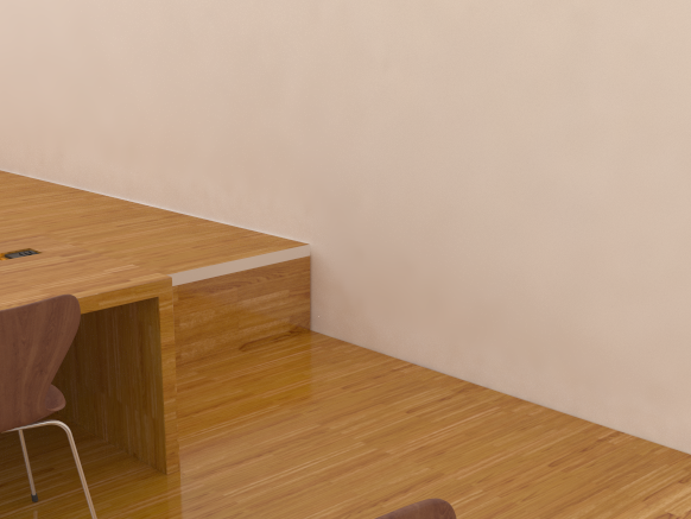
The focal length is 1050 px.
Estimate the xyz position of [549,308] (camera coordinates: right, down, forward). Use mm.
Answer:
(678, 166, 3597)

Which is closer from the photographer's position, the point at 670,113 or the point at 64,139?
the point at 670,113

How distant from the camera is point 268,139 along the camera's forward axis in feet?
14.7

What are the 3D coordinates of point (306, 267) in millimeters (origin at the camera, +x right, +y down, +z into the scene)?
(-162, 35, 4399)

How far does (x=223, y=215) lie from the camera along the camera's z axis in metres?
4.80

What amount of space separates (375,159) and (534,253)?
78 cm

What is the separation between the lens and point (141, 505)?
2.89 metres

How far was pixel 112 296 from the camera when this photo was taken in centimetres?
283

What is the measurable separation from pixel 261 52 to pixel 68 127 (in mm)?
1693

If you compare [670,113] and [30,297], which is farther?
[670,113]

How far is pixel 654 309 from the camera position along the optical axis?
3318mm

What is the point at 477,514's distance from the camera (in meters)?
2.88

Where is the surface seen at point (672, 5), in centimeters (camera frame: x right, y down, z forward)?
(92, -72, 313)

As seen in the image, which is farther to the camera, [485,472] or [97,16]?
[97,16]

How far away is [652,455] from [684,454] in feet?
0.33

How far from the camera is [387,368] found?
4.01m

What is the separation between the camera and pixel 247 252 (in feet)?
13.9

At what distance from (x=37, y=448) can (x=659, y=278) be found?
200 cm

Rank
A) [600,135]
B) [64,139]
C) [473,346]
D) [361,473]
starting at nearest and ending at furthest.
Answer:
[361,473] → [600,135] → [473,346] → [64,139]

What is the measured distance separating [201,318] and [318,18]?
1.25 meters

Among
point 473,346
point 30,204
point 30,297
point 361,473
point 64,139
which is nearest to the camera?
point 30,297

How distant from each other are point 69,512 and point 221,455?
0.55m

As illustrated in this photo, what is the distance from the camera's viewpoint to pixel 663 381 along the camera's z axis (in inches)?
131
